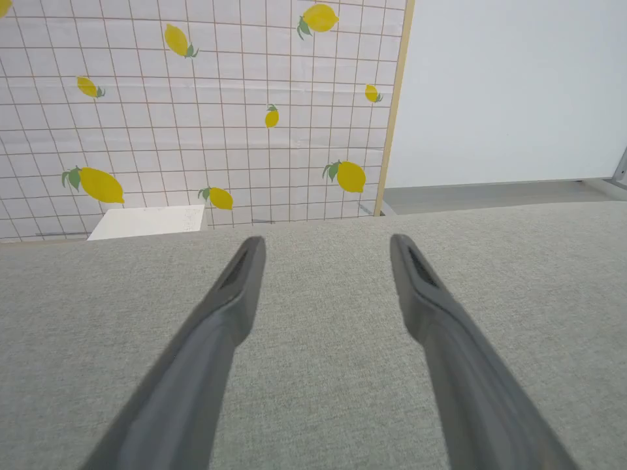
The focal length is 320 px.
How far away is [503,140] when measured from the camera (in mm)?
1059

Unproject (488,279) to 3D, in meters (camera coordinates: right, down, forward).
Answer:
(0.134, 0.034, 0.243)

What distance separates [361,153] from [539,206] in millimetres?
466

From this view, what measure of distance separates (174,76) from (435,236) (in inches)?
23.45

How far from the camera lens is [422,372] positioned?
0.170 m

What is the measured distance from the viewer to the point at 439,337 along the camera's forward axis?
0.225 ft

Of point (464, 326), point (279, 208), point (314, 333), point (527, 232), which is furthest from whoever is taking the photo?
point (279, 208)

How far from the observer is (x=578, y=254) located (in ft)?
0.930

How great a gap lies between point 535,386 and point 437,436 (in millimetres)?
66

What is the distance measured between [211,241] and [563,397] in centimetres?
26.2

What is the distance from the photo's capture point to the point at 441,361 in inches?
2.60

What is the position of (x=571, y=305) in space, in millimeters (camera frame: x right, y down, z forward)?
(183, 50, 221)

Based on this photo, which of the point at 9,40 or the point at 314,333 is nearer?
the point at 314,333

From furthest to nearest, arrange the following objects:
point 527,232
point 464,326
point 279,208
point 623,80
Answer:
1. point 623,80
2. point 279,208
3. point 527,232
4. point 464,326

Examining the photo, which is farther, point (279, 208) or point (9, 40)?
point (279, 208)

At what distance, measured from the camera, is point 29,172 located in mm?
652

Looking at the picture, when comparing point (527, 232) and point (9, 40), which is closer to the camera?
point (527, 232)

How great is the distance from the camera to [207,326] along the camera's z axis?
72mm

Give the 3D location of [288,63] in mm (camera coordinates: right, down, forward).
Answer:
(-53, -359, 649)

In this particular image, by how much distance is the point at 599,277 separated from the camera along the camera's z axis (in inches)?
9.92

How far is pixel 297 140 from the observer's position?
74.1 cm

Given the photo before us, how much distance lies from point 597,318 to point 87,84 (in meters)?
0.812

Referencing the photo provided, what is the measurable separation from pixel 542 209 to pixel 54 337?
48.2 cm
